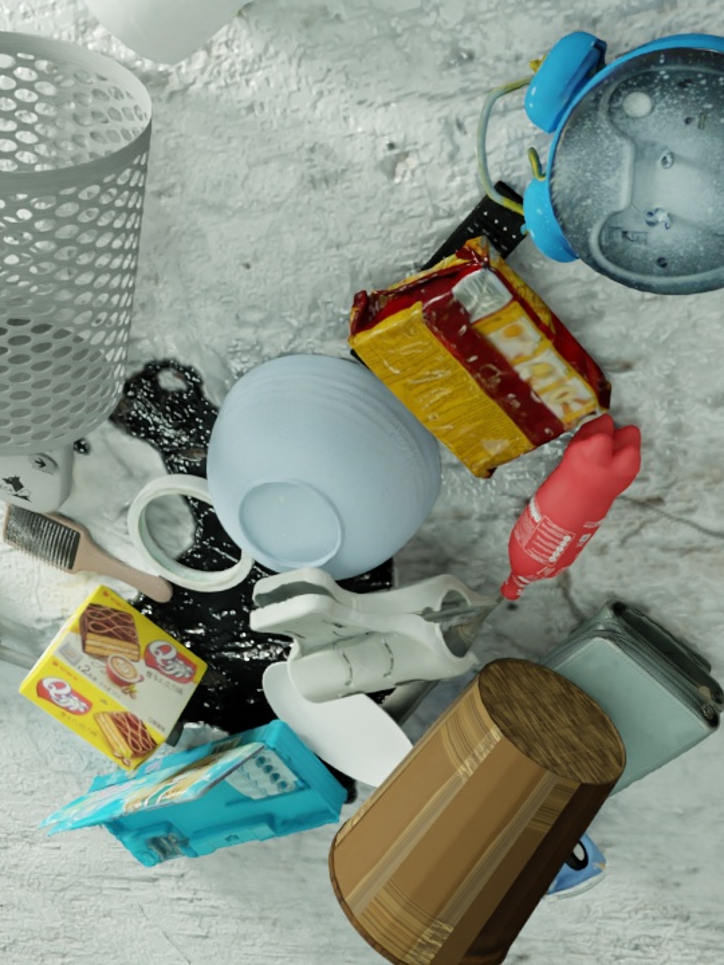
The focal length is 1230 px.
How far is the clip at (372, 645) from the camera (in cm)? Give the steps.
Opposite edges: (253, 595), (493, 605)
Actual size ≈ 14.9 cm
Size in pixels = √((493 − 253)² + (605 − 595)²) = 240 px
Distance from the camera = focal length × actual size / size in pixels = 1230 × 14.9 / 240 = 76.4 cm
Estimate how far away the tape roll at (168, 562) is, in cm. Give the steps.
Opposite edges: (151, 480), (217, 592)
Actual size ≈ 9.0 cm
Size in pixels = √((217 − 151)² + (592 − 480)²) = 130 px
Distance from the camera = focal length × actual size / size in pixels = 1230 × 9.0 / 130 = 85.2 cm
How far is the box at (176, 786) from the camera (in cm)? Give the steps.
Opposite edges: (49, 835), (318, 757)
Actual size ≈ 22.0 cm
Size in pixels = √((318 − 49)² + (835 − 757)²) = 280 px
Distance from the camera = focal length × actual size / size in pixels = 1230 × 22.0 / 280 = 96.6 cm
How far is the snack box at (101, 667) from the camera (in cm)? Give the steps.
Opposite edges: (55, 636), (176, 727)
Actual size ≈ 11.2 cm
Size in pixels = √((176 − 55)² + (727 − 636)²) = 151 px
Distance from the camera = focal length × actual size / size in pixels = 1230 × 11.2 / 151 = 91.2 cm
